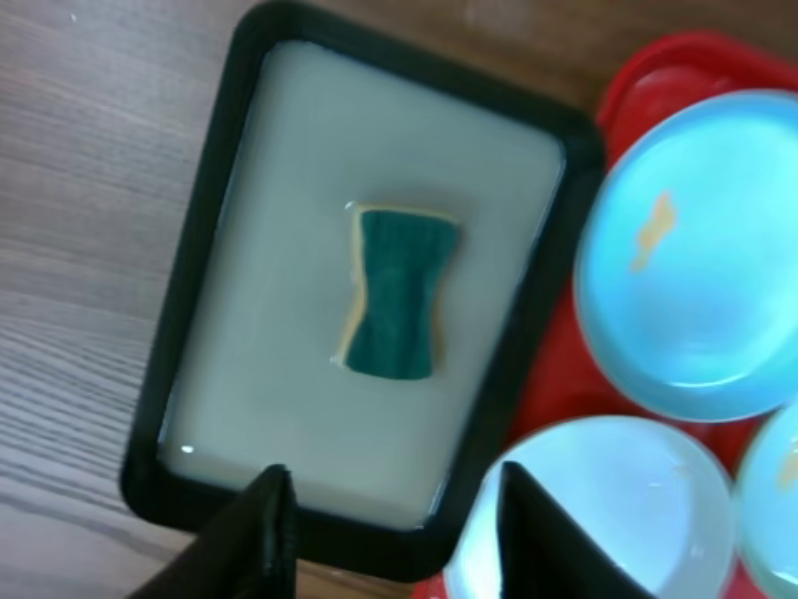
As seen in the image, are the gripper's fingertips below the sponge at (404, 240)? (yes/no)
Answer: Yes.
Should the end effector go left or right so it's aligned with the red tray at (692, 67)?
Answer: For the red tray at (692, 67), it's right.
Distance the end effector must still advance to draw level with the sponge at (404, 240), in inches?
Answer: The sponge at (404, 240) is 7.3 inches ahead.
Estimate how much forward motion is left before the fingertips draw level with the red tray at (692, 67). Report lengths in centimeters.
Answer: 24.4 centimeters or so.
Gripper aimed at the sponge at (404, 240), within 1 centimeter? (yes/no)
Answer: no
